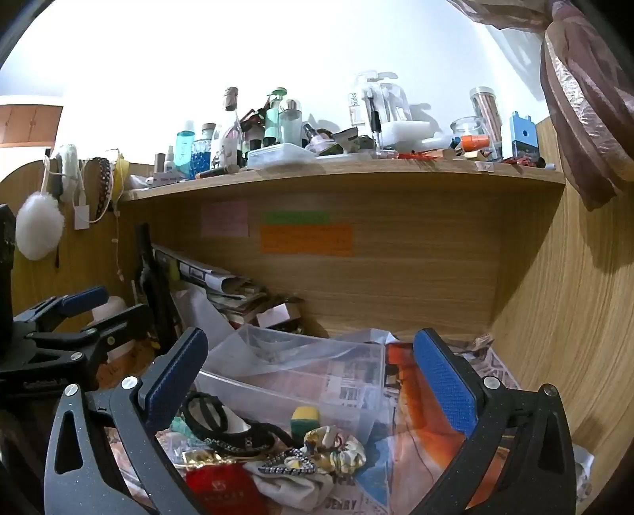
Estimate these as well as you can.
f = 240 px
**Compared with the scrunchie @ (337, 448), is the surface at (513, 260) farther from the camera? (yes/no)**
yes

